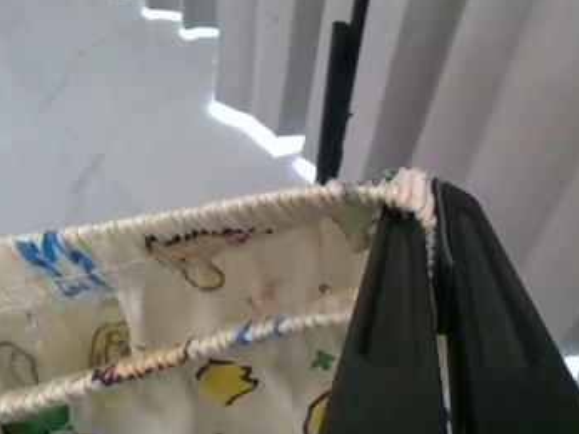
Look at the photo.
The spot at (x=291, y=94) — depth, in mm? ~1577 mm
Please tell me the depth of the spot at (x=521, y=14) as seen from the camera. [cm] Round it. ~94 cm
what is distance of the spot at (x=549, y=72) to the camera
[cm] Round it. ~92 cm
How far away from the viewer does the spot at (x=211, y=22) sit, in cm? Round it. ~206 cm
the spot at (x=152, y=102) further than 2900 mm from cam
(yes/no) No
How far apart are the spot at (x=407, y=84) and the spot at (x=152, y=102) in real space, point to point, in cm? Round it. ~90 cm
